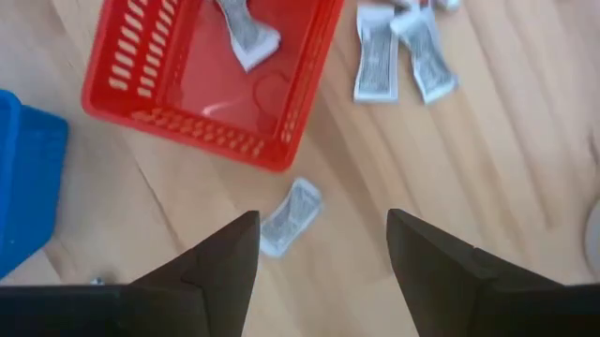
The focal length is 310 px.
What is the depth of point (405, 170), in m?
0.221
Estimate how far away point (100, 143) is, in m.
0.212
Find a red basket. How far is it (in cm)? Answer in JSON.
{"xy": [170, 85], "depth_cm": 20.7}
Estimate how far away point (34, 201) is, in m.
0.185
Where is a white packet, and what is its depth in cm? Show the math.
Pixel: (294, 214)
Endpoints: (263, 252), (314, 187)
Apparent size = sqrt((314 - 263)^2 + (252 - 187)^2) = 83 px
Physical size: about 6.0 cm
Depth = focal length * physical size / apparent size = 310 * 6.0 / 83 = 22.4 cm
